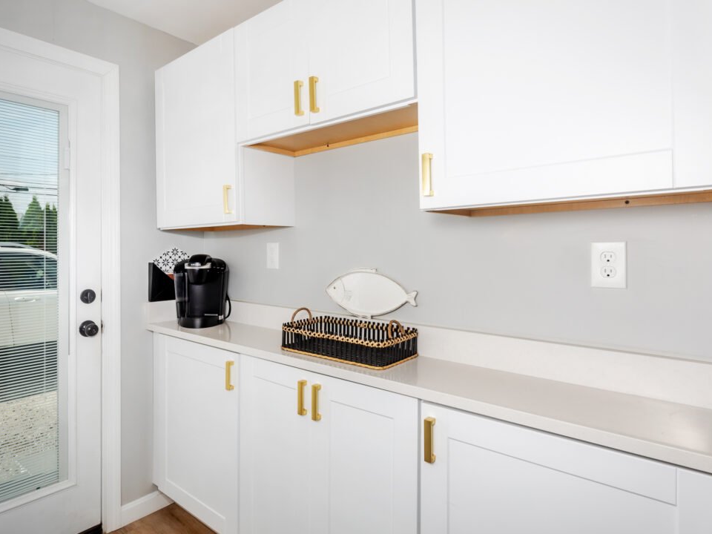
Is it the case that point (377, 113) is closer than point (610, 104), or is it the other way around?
point (610, 104)

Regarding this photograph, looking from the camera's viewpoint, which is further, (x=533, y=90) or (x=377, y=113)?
(x=377, y=113)

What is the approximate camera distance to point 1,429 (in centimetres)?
170

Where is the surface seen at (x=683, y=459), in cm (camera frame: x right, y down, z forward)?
(62, 37, 88)

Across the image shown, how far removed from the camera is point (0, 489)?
1705 millimetres

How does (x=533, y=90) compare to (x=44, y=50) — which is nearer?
(x=533, y=90)

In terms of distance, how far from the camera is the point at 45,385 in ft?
6.01

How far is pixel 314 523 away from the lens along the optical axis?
4.75 ft

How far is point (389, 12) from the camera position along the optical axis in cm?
134

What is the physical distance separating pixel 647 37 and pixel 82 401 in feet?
7.86

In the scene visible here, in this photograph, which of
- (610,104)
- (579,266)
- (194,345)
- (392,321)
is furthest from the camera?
(194,345)

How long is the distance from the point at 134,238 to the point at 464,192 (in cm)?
166

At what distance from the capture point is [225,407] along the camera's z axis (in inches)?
68.6

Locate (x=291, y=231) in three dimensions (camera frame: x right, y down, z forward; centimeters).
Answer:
(-30, -17, 203)

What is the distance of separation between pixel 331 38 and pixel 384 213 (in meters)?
0.65

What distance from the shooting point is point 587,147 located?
41.5 inches

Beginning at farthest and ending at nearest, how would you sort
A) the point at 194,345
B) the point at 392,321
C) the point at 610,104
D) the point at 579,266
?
the point at 194,345
the point at 392,321
the point at 579,266
the point at 610,104

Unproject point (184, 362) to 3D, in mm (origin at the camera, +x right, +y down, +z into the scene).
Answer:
(-788, 436, 1950)

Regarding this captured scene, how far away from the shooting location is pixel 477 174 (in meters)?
1.21

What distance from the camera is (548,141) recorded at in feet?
3.61

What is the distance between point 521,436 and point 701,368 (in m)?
0.49

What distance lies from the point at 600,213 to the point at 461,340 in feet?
1.87

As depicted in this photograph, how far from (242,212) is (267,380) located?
69 cm
